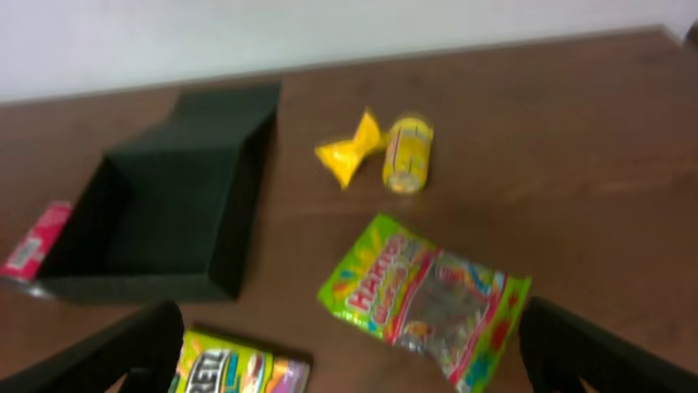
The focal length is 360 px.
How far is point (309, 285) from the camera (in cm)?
40.9
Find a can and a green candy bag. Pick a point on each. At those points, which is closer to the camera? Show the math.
Can: at (410, 132), depth ≈ 45.3 cm
Green candy bag: at (434, 304), depth ≈ 34.3 cm
Comparison: 34.3 < 45.3
Closer: green candy bag
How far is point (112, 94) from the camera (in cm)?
68.9
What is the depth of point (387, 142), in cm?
49.5
